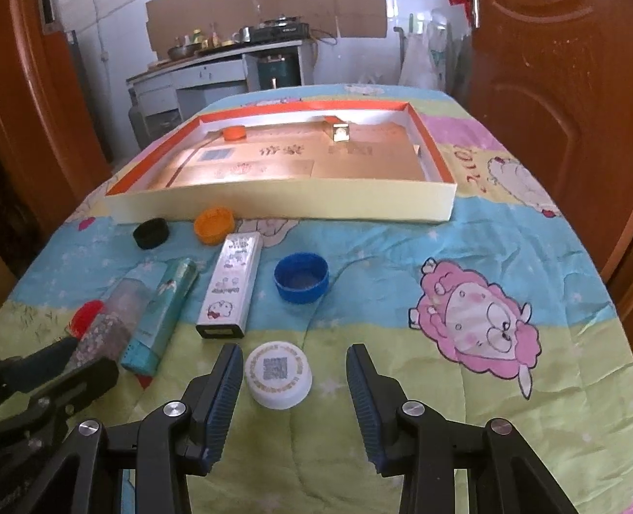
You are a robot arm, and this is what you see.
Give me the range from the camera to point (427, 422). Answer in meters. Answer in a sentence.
From the viewpoint of this photo, point (427, 422) is 0.068 m away.
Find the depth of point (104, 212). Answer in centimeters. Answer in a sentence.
From the lens, point (104, 212) is about 26.9 cm away.
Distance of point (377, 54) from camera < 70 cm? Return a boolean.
false
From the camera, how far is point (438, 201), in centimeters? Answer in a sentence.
Measured from the camera, point (438, 201) is 19.5 cm away.
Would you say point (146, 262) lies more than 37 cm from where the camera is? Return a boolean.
false
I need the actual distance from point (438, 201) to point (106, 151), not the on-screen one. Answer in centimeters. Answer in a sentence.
The segment joining point (438, 201) and point (106, 151) has a length of 311.3 cm.
